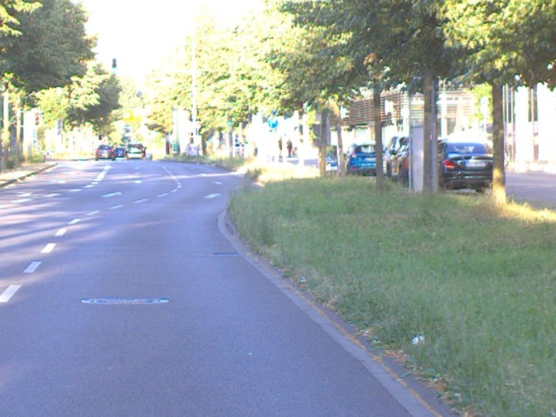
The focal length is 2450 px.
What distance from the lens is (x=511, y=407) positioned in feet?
43.7

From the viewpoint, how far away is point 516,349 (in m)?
16.0

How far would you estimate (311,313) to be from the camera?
23.5m

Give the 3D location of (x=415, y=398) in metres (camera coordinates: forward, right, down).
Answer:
(15.47, 0.86, 1.18)

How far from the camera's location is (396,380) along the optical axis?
54.3 feet

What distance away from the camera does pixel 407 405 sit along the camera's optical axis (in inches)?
591

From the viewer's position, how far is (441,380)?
622 inches

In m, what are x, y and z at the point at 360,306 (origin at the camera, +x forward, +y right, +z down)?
(22.33, 0.74, 0.88)

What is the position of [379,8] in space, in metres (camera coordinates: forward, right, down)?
(41.47, 1.71, -3.35)

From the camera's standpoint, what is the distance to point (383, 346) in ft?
62.7

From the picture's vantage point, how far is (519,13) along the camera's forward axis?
33.2m

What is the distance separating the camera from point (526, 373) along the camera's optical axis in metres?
14.9
